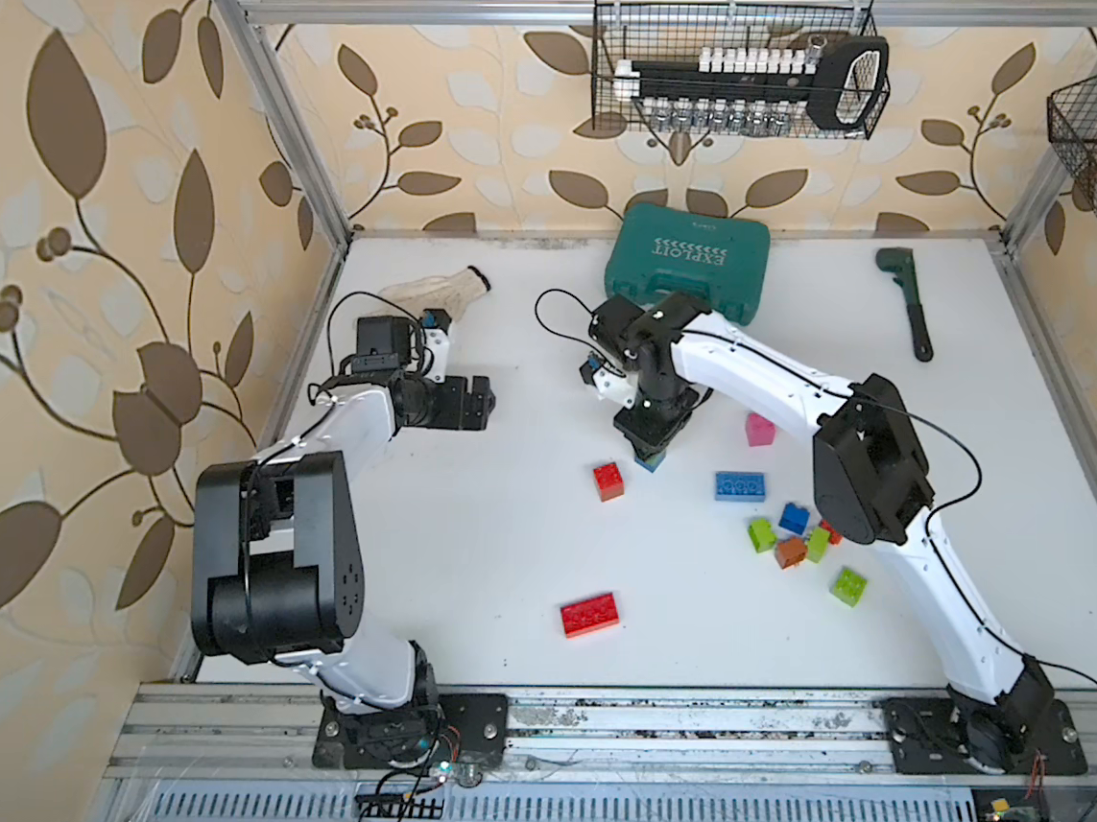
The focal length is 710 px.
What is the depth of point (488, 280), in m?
1.164
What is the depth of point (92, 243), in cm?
71.3
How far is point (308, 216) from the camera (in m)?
1.200
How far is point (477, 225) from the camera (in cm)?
125.9
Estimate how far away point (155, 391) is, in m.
0.805
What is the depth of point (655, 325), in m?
0.728
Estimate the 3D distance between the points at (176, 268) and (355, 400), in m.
0.393
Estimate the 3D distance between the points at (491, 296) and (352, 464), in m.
0.591
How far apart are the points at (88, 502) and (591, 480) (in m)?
0.540
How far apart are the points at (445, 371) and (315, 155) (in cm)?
50.9
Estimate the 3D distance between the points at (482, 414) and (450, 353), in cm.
8.6
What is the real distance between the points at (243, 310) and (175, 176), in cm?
22.7
